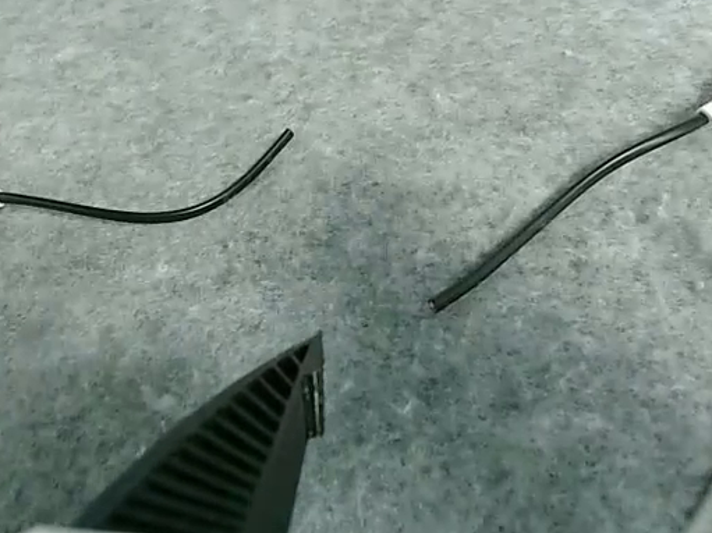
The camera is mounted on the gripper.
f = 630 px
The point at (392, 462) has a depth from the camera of 192 mm.
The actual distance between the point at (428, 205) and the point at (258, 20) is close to 136 mm.
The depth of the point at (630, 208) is 230 mm.
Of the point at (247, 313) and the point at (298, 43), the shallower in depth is the point at (247, 313).
